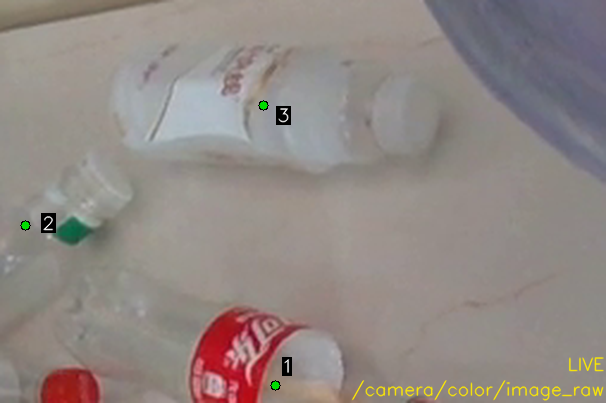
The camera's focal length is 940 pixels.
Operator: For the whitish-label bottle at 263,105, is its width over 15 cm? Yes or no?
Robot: no
